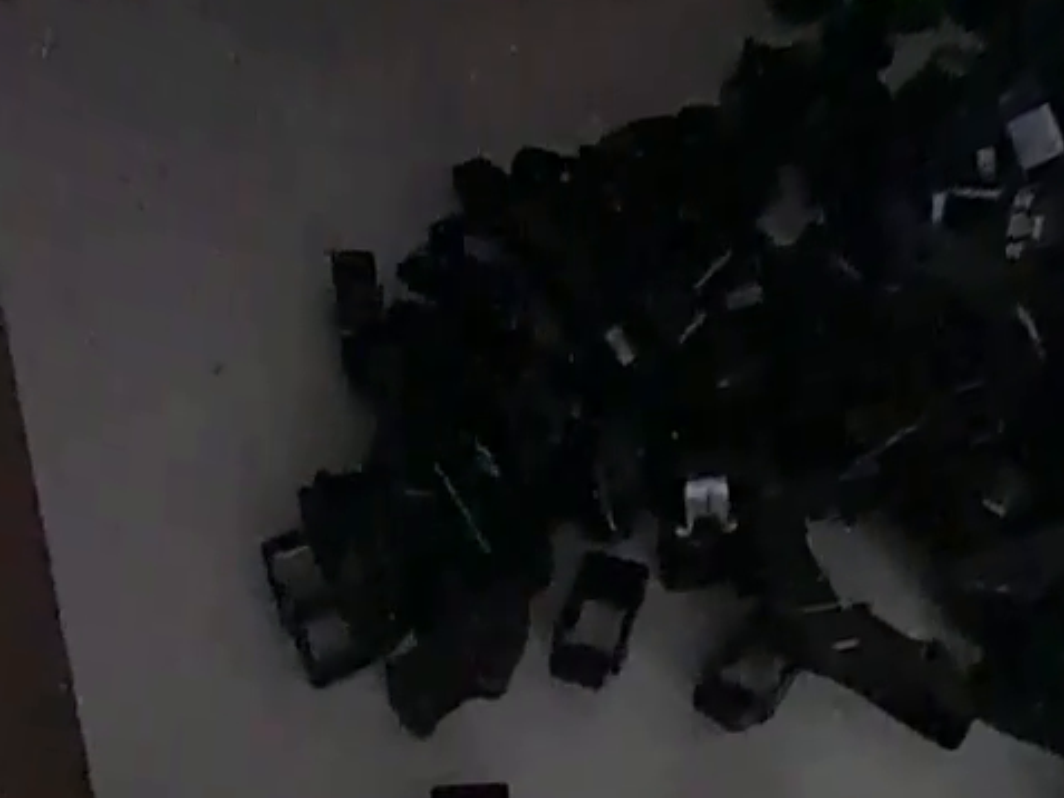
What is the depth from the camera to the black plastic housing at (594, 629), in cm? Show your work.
Edges: (617, 555), (577, 685)
Real size across the line of sight ≈ 4.3 cm
Size in the image = sqrt((617 - 577)^2 + (685 - 555)^2) = 136 px
Focal length ≈ 1250 px
Depth = focal length * real size / size in the image = 1250 * 4.3 / 136 = 39.5 cm
